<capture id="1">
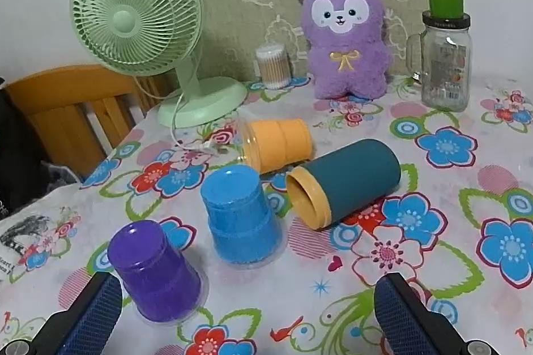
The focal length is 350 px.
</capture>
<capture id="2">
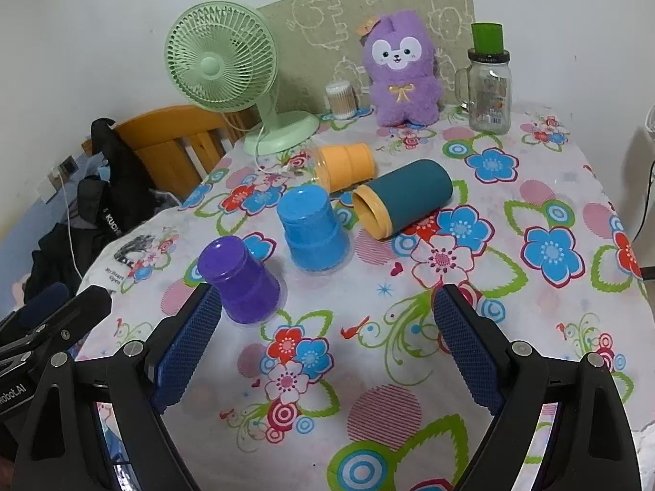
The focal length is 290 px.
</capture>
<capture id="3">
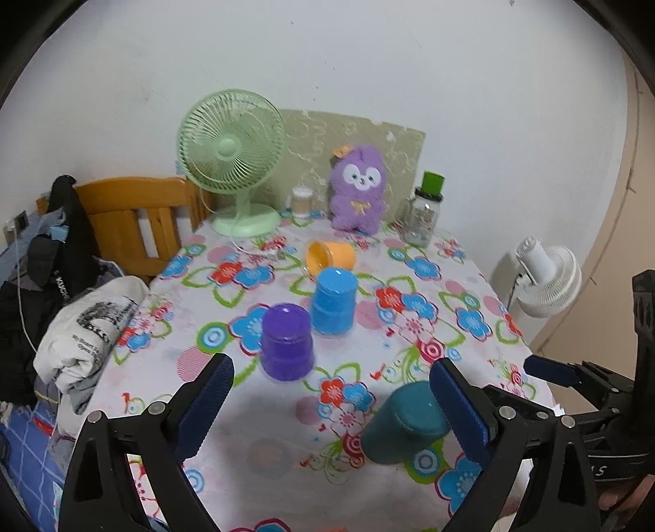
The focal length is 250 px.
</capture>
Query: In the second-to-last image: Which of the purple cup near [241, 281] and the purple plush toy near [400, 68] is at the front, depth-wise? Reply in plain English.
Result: the purple cup
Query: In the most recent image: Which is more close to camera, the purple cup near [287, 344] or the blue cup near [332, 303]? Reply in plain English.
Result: That's the purple cup.
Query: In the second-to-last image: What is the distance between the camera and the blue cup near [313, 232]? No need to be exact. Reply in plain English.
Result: Estimated at 11 inches.
